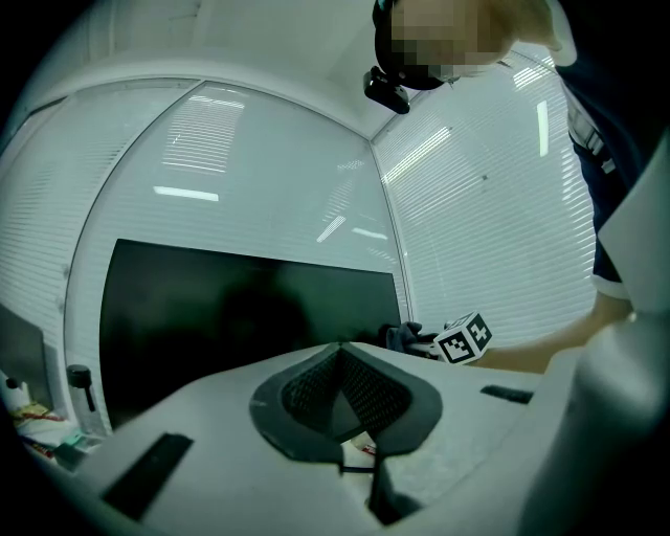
[request] what is distance between the spot at 199,262 and the spot at 215,278
A) 38 mm
B) 22 mm
C) 13 mm
D) 8 mm
[reply] A
[request] What is the depth value of the spot at 364,151?
A) 990 mm
B) 365 mm
C) 1632 mm
D) 601 mm
[reply] A
[request] What distance is there between the spot at 364,151 and the spot at 320,176?
A) 593 mm
B) 1968 mm
C) 1081 mm
[reply] A
